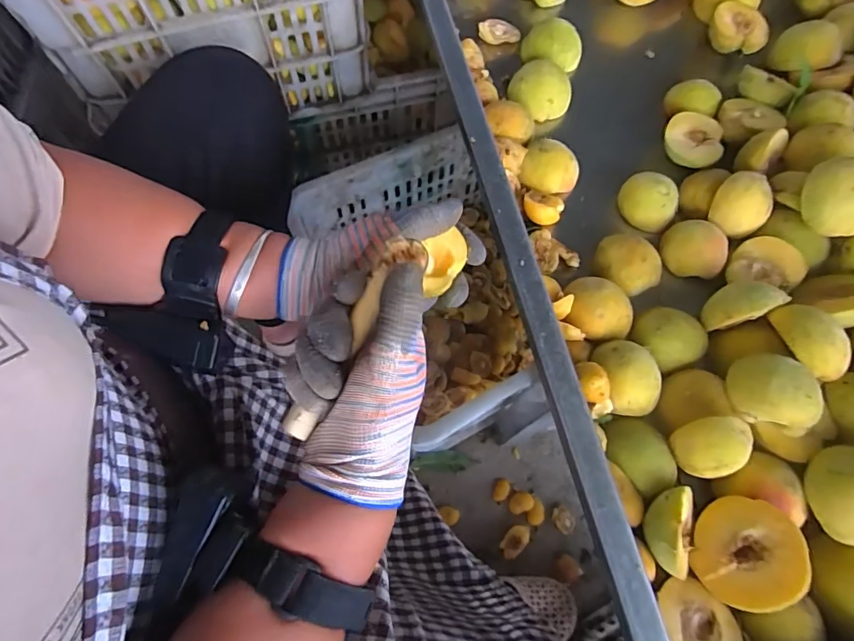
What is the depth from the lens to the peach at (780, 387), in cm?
34.9
